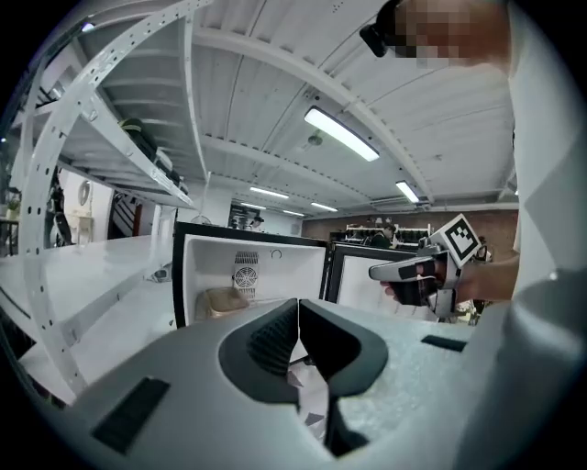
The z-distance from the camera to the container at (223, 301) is 0.36 metres.
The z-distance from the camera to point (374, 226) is 4.54 metres.
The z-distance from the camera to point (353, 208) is 4.92 metres.
